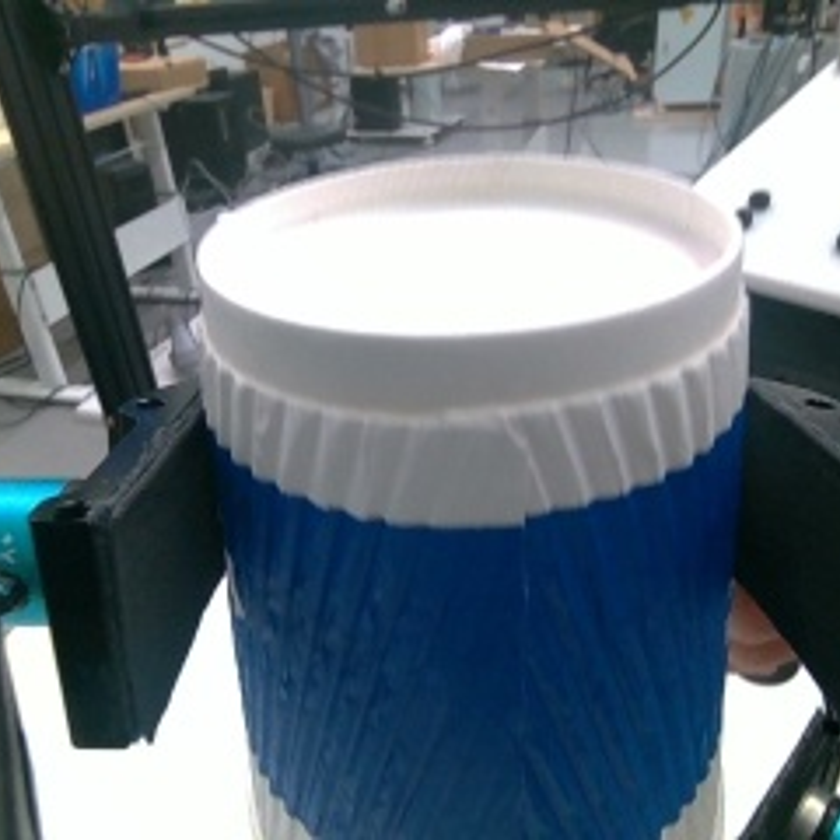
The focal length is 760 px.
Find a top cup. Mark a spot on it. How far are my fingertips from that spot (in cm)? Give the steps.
Where the fingertips would meet: at (471, 470), depth ≈ 11.4 cm
Top cup: at (470, 509), depth ≈ 6.7 cm
Ahead = object depth − fingertip depth = 6.7 − 11.4 = -4.7 cm
Right of the fingertips ≈ -0.4 cm
Down from the fingertips ≈ 0.0 cm
Total distance = √(ahead² + right² + down²) = √((-4.7)² + (-0.4)² + 0.0²) = 4.7 cm
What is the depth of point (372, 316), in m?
0.07
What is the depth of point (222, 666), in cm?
50.9
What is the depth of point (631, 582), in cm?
7.3
